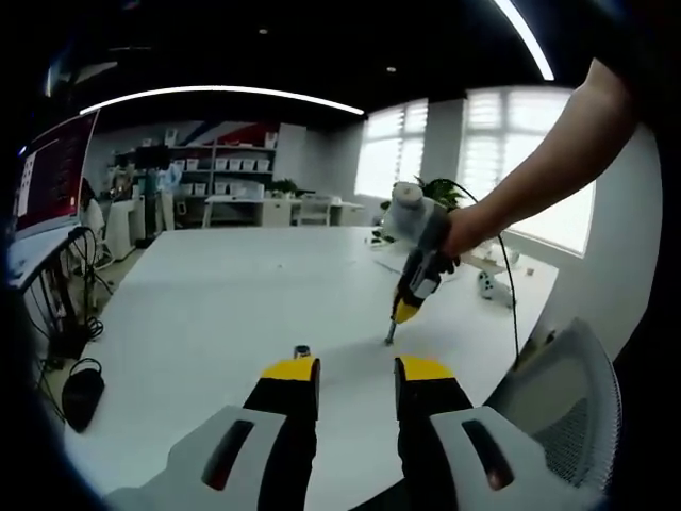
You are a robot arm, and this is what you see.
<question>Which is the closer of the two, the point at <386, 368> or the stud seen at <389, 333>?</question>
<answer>I'd say the point at <386, 368>.</answer>
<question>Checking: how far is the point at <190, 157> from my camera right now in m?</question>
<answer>Roughly 3.77 m.</answer>
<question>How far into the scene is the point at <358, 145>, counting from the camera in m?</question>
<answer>4.44 m.</answer>
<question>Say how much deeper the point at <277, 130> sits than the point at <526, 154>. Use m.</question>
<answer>Estimated 3.06 m.</answer>
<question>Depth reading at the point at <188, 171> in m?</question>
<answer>Maybe 3.81 m.</answer>
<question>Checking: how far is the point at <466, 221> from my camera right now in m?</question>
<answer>The depth is 0.26 m.</answer>
